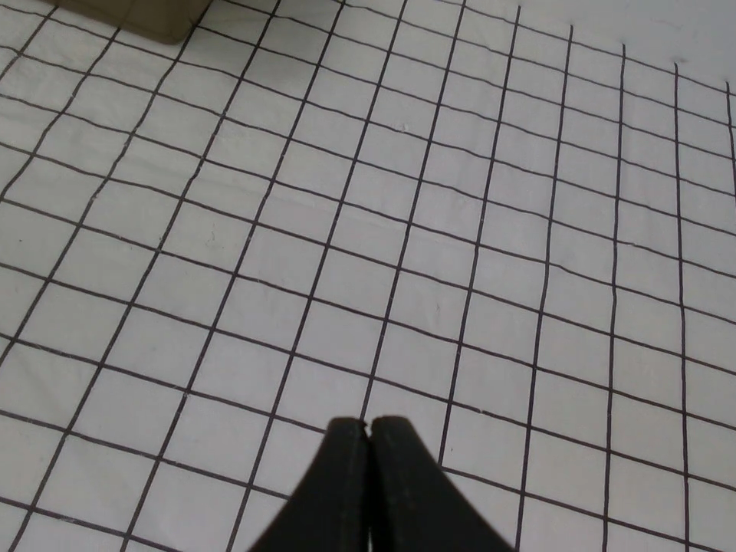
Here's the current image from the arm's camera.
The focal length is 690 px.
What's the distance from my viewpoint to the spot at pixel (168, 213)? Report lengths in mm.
433
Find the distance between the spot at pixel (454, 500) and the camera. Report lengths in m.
0.087
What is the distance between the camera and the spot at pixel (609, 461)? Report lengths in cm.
40.3
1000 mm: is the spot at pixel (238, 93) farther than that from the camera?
No
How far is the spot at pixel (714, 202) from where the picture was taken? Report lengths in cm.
53.6
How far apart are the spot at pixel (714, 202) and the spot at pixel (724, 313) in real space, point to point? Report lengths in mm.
100
